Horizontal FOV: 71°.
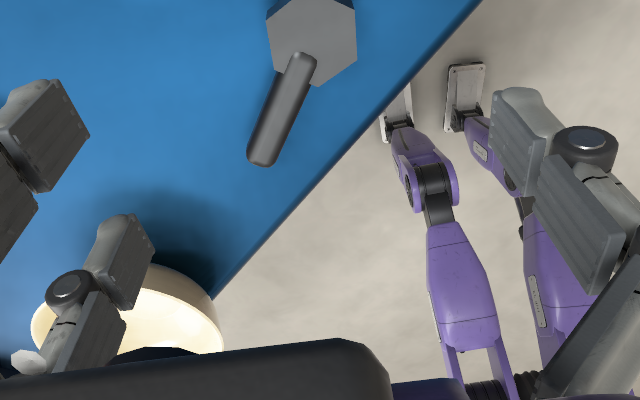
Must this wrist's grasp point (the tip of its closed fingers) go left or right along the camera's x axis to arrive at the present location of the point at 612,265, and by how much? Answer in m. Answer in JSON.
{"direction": "right", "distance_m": 0.071}

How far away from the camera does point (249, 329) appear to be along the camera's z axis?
196.8 cm

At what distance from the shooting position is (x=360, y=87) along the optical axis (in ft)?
0.96

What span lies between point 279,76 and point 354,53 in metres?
0.05

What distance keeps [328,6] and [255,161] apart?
109 mm

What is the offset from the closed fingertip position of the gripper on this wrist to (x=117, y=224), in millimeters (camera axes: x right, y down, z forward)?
(-65, 26, 9)

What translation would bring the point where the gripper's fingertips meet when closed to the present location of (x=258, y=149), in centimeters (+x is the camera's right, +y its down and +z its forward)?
(-3.2, -1.5, 14.3)

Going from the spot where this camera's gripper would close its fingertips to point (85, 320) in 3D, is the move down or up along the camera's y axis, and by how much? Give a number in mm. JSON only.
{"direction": "down", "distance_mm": 53}

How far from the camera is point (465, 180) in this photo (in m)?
1.50

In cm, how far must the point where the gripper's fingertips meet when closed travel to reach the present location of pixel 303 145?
16.9

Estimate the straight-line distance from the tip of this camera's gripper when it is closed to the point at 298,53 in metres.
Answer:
0.12

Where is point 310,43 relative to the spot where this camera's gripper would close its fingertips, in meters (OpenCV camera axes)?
(0.002, -0.070, 0.101)

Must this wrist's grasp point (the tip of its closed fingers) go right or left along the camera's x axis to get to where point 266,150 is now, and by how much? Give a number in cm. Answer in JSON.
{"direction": "left", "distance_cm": 2.7}

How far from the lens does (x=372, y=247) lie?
1.68m

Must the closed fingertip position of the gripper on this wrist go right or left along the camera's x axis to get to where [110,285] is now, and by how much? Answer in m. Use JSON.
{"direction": "left", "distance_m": 0.061}

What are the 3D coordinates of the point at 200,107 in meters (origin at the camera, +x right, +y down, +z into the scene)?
(-0.079, -0.061, 0.298)

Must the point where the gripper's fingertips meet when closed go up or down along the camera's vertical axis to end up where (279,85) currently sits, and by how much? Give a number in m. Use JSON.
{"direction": "up", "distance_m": 0.050}

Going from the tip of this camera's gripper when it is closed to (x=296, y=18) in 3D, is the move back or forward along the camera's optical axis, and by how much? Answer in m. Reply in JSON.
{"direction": "forward", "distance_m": 0.092}

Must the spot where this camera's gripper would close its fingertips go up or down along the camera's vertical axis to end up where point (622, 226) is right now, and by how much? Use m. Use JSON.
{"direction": "down", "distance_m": 0.024}

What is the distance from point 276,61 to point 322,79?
0.03 meters
